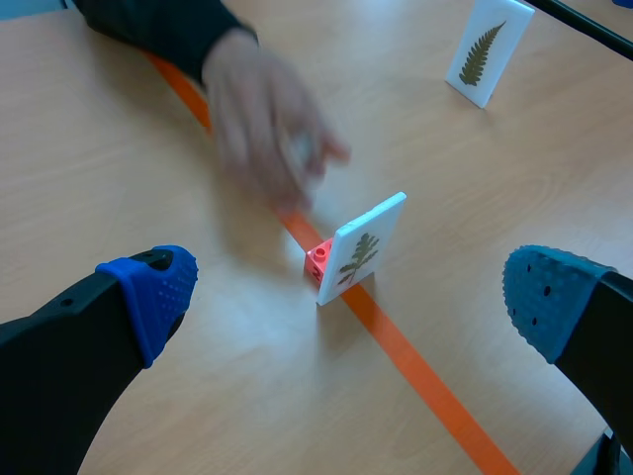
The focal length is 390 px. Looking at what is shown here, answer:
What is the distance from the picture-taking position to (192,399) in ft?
0.82

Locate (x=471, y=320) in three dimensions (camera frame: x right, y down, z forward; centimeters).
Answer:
(11.7, 5.8, 29.9)

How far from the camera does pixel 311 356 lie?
10.75 inches

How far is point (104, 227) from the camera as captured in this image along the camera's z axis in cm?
31.0

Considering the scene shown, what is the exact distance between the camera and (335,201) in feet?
1.13

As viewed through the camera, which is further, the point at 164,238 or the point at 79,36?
the point at 79,36

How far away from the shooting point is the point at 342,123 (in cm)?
39.8

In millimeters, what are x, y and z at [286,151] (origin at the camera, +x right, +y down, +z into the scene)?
(-24, -67, 279)

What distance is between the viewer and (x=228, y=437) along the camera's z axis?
24.1 cm

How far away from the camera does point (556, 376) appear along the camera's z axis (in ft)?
0.93

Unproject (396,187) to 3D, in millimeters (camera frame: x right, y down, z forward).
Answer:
(70, -53, 361)

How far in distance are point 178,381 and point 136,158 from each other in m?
0.20

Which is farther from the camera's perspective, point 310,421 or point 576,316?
point 310,421

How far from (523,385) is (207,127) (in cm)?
34.9

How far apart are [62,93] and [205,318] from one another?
0.939ft

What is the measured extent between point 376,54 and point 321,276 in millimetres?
312

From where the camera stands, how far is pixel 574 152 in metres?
0.41

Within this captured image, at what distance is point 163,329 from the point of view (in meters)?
0.10

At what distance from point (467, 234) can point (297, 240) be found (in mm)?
150

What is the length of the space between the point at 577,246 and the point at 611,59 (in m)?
0.34

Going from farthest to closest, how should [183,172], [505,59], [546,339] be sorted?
1. [505,59]
2. [183,172]
3. [546,339]

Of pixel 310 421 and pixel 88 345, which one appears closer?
pixel 88 345

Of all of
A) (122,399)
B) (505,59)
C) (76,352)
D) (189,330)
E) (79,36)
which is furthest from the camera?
(79,36)
